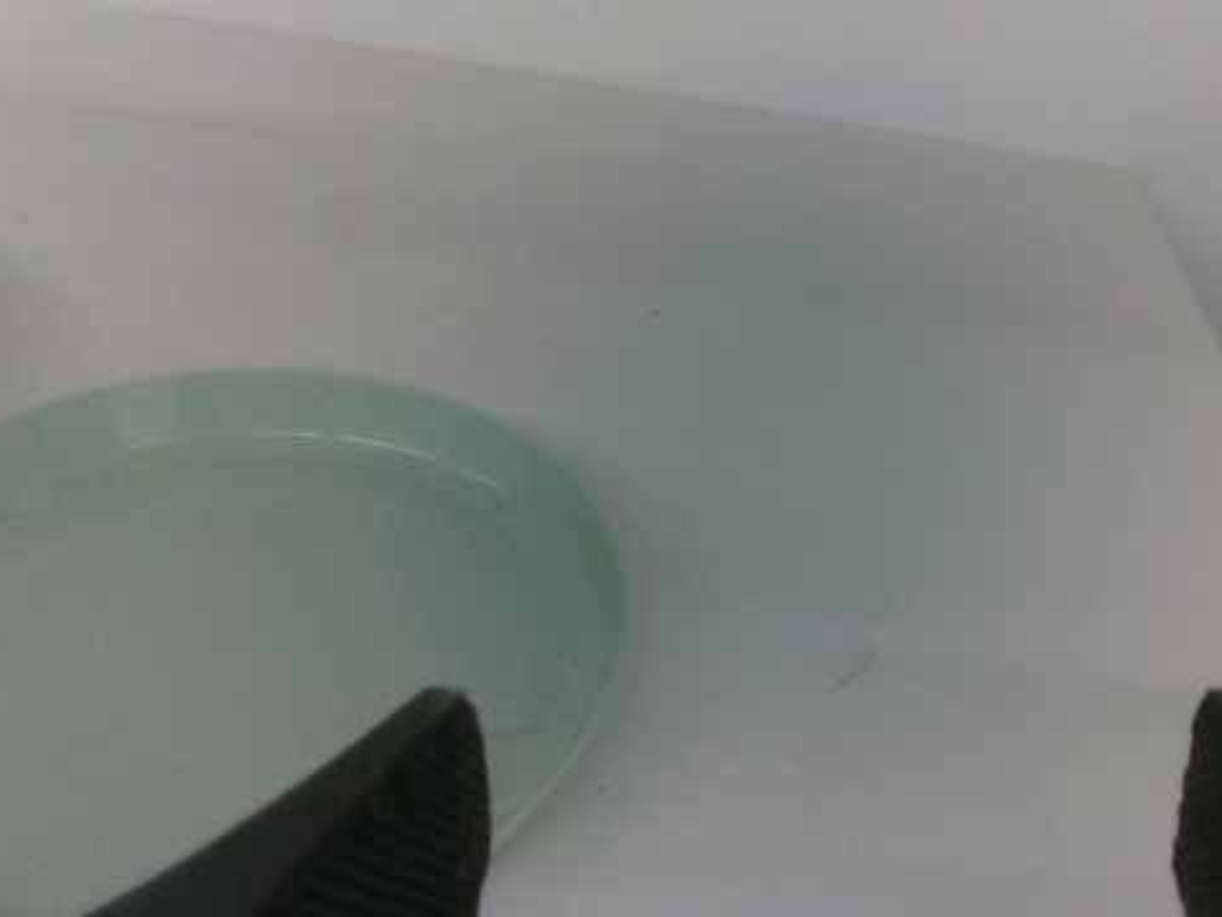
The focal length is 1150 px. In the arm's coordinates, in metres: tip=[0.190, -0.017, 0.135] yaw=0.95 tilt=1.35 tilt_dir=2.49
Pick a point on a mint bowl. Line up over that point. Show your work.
Mint bowl: pixel (222, 587)
Where the gripper would land: below the image
Error right in the image ≈ -0.135 m
Error up in the image ≈ 0.144 m
Image right, in the arm's axes = (cos(yaw), sin(yaw)) = (cos(0.95), sin(0.95)) = (0.582, 0.813)
Image up, in the arm's axes = (-sin(yaw), cos(yaw)) = (-0.813, 0.582)
Move = error right · image right + error up · image up = -0.135 · (0.582, 0.813) + 0.144 · (-0.813, 0.582) = (-0.196, -0.026) m
New position = tip + move = (0.190, -0.017) + (-0.196, -0.026) = (-0.006, -0.043) m
Length of the move = √((-0.196)² + (-0.026)²) = 0.198 m
Lined up already (within 0.02 m)? 0.198 ≥ 0.02, so no
